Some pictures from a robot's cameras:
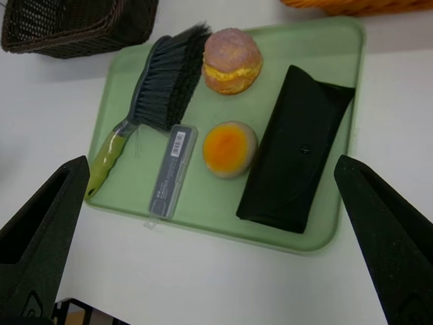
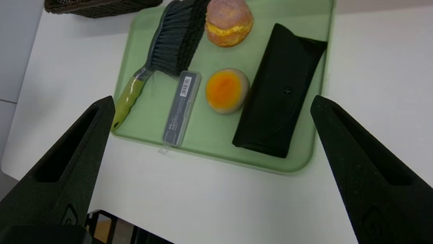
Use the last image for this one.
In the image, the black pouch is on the right.
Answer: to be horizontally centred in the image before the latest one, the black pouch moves left.
